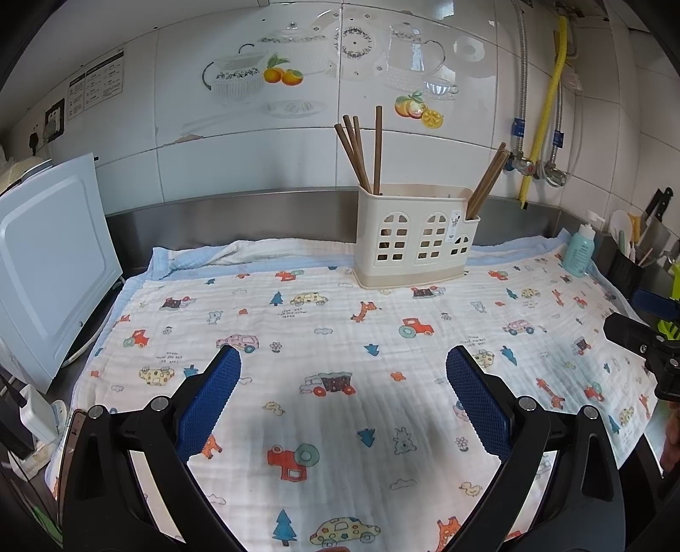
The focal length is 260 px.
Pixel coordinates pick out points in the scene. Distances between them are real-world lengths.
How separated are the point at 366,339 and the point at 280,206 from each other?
268mm

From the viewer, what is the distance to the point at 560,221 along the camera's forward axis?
21.26 inches

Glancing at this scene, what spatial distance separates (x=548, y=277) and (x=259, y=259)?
22.69 inches

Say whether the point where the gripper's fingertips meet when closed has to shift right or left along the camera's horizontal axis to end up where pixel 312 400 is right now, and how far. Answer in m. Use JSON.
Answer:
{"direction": "left", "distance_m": 0.028}

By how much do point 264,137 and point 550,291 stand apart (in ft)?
1.935

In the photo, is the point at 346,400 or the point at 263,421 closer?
the point at 263,421

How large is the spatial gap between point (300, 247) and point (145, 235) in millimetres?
314

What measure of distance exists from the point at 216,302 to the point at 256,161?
0.800 ft

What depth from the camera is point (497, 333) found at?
0.302 m

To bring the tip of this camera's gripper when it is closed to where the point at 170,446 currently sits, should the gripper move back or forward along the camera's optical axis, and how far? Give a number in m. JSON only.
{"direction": "back", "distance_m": 0.084}

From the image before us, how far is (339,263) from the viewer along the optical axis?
440 mm

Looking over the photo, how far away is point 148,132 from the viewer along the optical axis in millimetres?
320

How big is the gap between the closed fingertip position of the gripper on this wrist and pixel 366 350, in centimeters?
16.5

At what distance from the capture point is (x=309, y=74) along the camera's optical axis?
0.334m

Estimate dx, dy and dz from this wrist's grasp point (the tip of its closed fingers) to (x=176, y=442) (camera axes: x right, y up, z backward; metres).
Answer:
(-0.049, -0.015, 0.077)

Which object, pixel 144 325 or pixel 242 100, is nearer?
pixel 144 325

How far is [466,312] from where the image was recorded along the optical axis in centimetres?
33.9

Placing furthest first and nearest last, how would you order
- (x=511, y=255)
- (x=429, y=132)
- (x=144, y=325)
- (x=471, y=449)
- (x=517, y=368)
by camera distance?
(x=511, y=255) → (x=429, y=132) → (x=144, y=325) → (x=517, y=368) → (x=471, y=449)

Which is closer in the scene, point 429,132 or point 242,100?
point 242,100

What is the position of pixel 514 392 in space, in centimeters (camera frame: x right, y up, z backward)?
(18.9, -13.0, -22.2)

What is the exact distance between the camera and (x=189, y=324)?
299 mm

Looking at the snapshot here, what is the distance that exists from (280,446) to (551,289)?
0.516m

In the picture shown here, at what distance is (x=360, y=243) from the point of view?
14.53 inches

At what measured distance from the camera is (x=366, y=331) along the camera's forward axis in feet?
1.018

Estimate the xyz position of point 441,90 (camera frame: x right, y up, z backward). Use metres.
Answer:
(0.184, 0.343, -0.374)

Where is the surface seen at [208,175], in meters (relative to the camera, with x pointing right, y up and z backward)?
(-0.237, 0.175, -0.395)

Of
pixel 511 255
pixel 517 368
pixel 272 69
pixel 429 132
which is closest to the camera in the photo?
pixel 517 368
